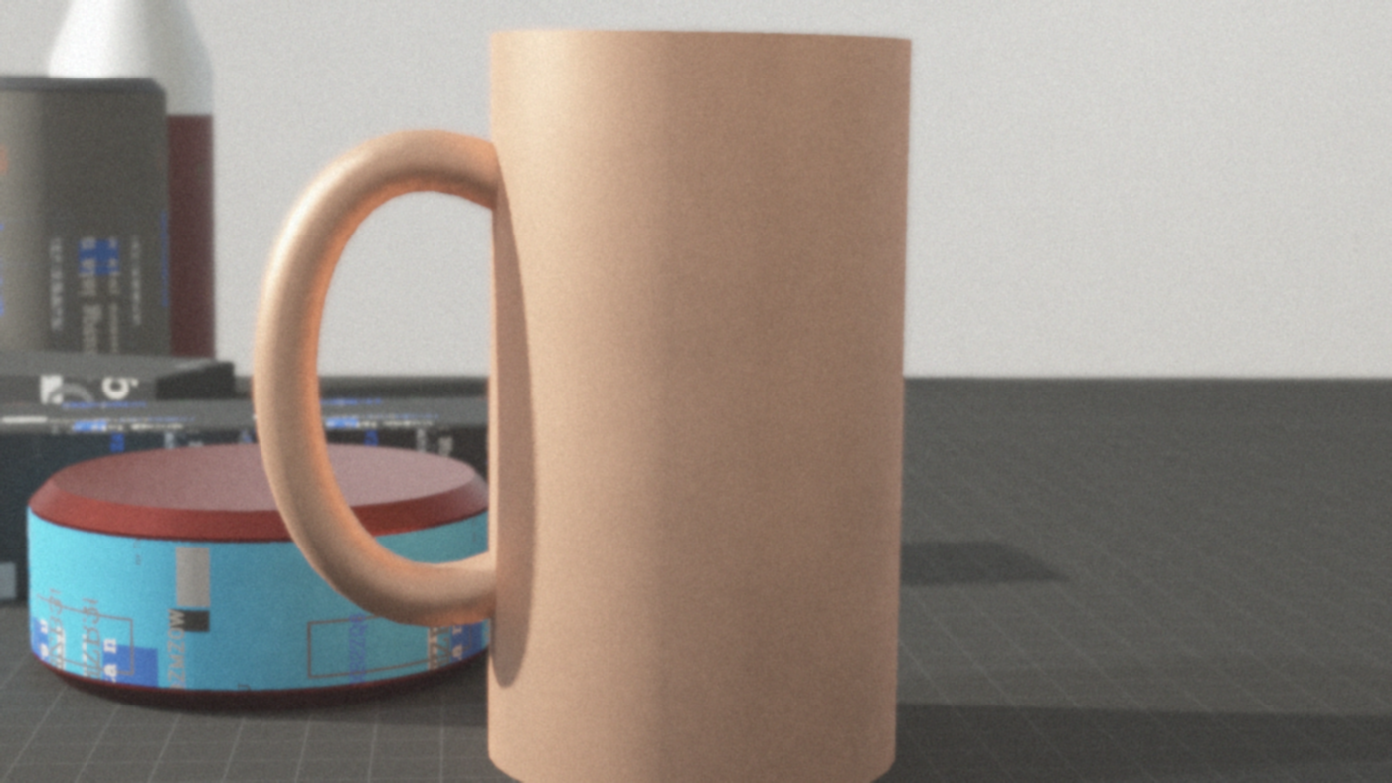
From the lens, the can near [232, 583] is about 0.391 m away.
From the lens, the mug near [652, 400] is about 0.340 m away.
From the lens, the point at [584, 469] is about 0.345 m away.
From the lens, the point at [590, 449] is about 0.344 m away.
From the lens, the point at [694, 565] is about 0.342 m away.
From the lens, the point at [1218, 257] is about 2.689 m away.
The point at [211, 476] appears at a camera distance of 0.428 m.
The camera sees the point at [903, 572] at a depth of 0.525 m.
